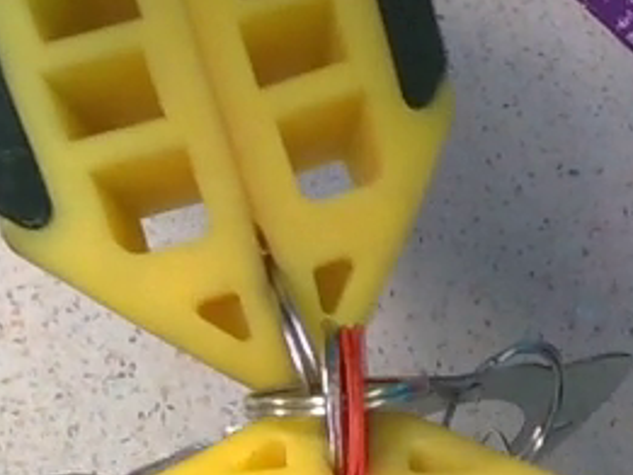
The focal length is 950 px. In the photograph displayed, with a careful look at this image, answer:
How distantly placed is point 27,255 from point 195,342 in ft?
0.066

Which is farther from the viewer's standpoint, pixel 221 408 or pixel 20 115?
pixel 221 408

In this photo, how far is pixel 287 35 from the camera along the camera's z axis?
10.4cm

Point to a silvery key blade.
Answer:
(546, 379)

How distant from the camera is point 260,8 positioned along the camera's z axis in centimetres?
9.9

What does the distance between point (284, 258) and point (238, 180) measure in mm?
10

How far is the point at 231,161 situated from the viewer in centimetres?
10.3

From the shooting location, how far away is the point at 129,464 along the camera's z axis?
316 millimetres

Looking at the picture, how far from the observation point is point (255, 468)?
0.271 ft

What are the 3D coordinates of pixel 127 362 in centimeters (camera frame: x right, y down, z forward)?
(-6.4, 4.1, 33.1)

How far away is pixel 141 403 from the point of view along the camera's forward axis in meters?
0.325

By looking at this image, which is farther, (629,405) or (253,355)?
(629,405)

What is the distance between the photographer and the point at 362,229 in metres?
0.107

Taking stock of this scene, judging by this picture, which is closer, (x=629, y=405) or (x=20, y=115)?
(x=20, y=115)

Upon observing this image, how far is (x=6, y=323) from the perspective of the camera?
32.9 cm

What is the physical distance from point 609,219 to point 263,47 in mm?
316

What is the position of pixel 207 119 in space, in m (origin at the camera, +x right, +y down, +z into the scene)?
(-0.012, -0.013, 0.101)

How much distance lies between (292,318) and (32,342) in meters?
0.240
